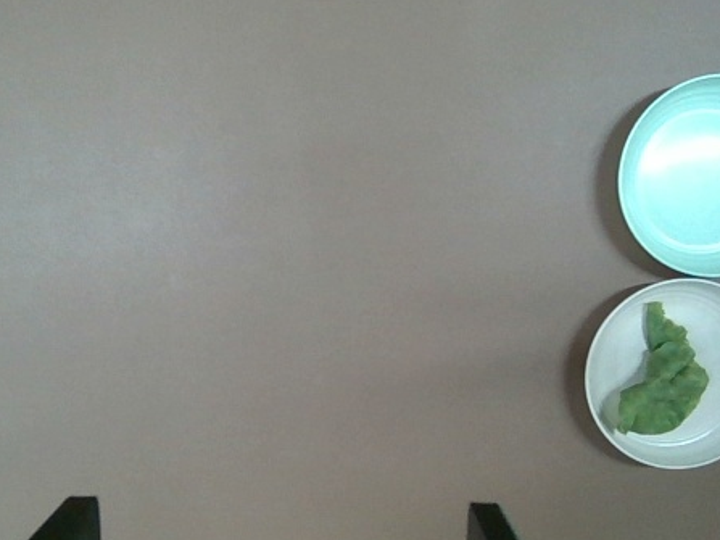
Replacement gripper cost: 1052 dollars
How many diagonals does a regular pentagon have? A regular pentagon has five diagonals.
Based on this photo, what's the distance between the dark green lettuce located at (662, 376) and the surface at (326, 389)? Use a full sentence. As the crow flies, the dark green lettuce located at (662, 376) to the surface at (326, 389) is 345mm.
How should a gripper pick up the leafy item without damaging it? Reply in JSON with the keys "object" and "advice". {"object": "green leaf", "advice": "Pinch it gently with light force, since it is soft and can tear or bruise easily."}
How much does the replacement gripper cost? The replacement gripper costs 1052 dollars.
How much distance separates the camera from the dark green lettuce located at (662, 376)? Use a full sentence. The z-distance from the camera to the dark green lettuce located at (662, 376) is 649mm.
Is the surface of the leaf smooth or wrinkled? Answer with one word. Wrinkled
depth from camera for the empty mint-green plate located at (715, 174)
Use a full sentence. By my estimate, the empty mint-green plate located at (715, 174) is 659mm from the camera.
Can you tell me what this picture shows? A plain greyish-brown surface is seen from above, with an empty mint-green dish and a white dish holding a green leaf at the right, and two dark gripper tips at the bottom edge.
